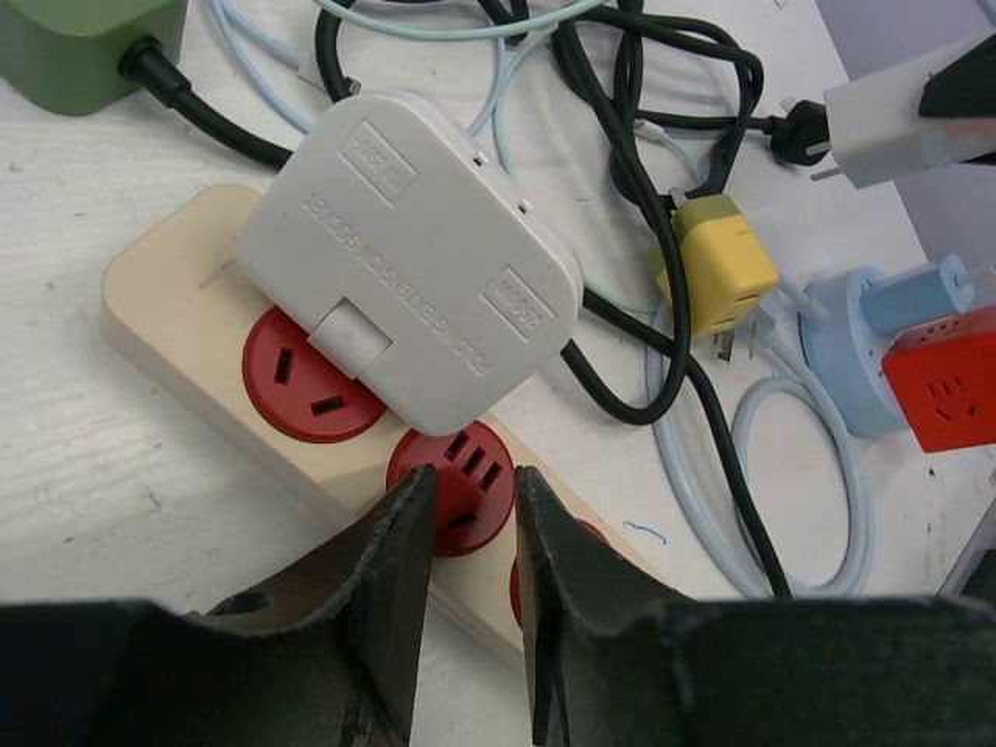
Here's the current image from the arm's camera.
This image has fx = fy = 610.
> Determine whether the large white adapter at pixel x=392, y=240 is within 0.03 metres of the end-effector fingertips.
no
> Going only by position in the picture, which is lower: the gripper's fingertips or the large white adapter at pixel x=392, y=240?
the gripper's fingertips
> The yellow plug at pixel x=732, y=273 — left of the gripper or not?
no
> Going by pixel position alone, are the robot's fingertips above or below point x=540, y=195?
below
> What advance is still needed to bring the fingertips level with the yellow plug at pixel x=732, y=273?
10.2 centimetres
